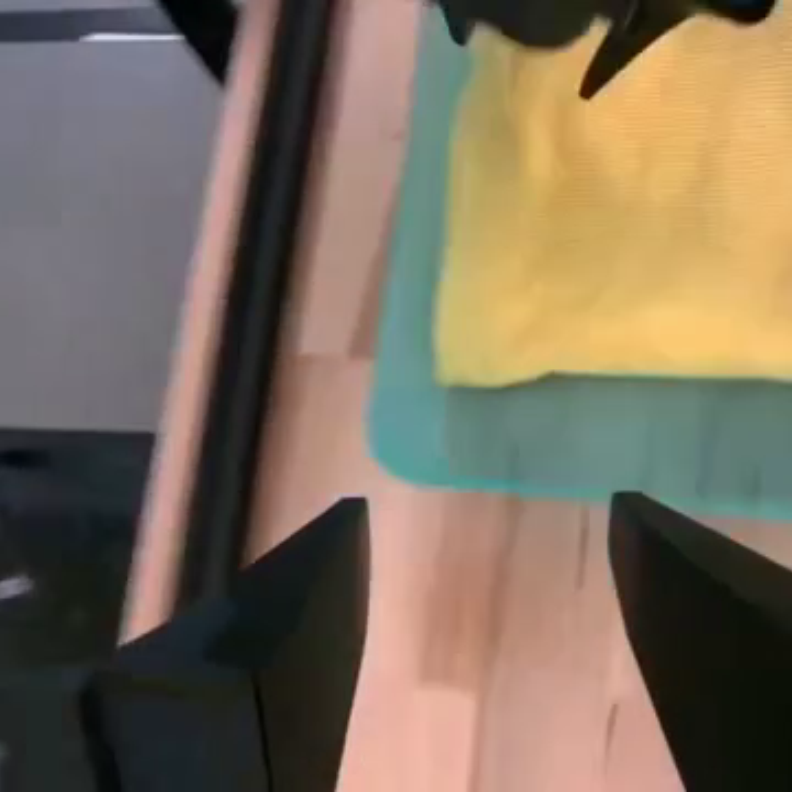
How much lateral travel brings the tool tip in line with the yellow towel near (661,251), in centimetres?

It's 7.8 cm right.

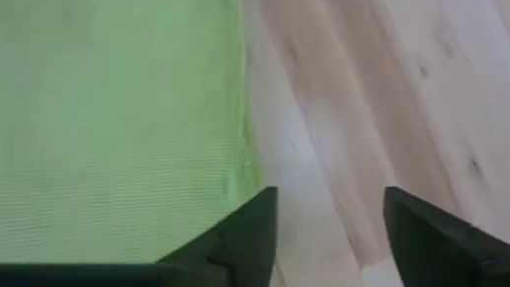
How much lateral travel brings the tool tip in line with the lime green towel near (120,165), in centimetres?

It's 11.1 cm left.

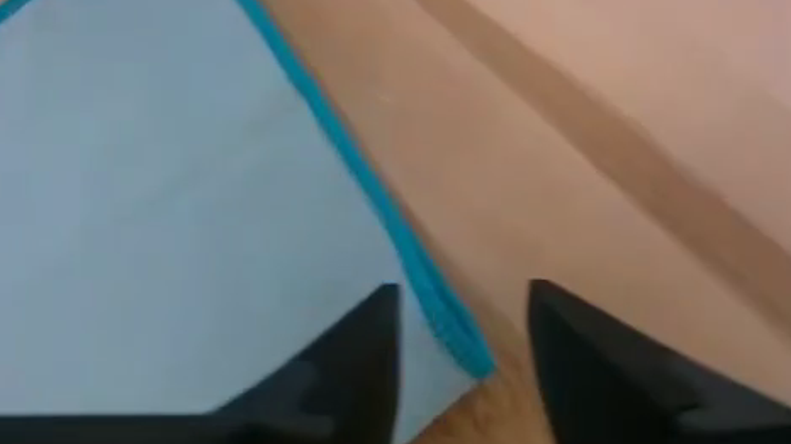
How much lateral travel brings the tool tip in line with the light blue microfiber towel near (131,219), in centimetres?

It's 9.4 cm left.

